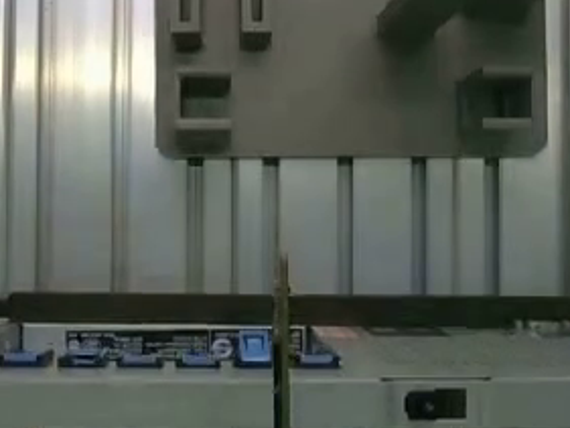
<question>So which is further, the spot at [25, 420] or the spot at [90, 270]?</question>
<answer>The spot at [90, 270]</answer>
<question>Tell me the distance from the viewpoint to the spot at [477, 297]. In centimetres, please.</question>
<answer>41.8 centimetres</answer>
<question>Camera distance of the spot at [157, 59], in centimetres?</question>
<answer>41.7 centimetres</answer>
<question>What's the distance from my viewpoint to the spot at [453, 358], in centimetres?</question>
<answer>30.7 centimetres</answer>
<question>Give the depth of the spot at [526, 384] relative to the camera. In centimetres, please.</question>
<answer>26.2 centimetres</answer>
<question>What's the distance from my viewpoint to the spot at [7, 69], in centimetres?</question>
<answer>41.7 centimetres</answer>
